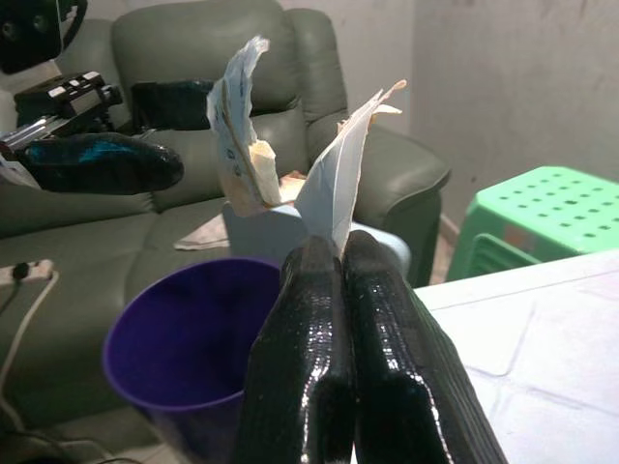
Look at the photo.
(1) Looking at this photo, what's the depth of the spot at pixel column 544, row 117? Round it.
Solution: Approx. 40in.
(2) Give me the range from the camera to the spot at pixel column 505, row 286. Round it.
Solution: Approx. 13in.
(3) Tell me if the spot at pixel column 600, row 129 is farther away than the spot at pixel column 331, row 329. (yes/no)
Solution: Yes.
